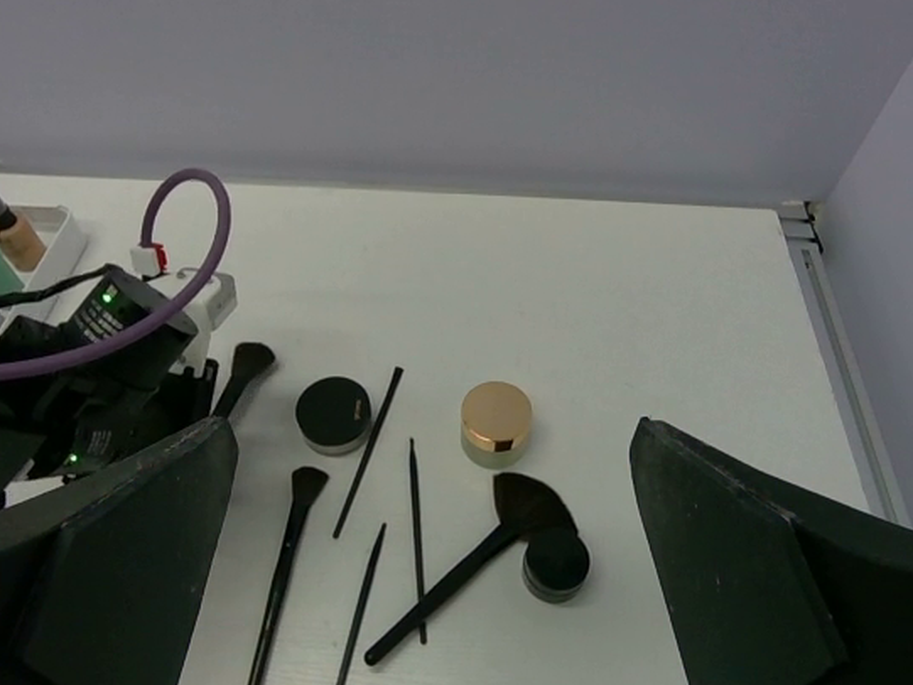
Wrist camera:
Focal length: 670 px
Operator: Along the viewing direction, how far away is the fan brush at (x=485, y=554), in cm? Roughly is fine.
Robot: 49cm.
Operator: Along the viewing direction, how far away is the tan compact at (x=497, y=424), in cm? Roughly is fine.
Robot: 51cm.
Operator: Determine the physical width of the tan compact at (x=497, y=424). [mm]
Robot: 53mm.
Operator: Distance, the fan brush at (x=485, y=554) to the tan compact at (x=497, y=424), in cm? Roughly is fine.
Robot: 10cm.
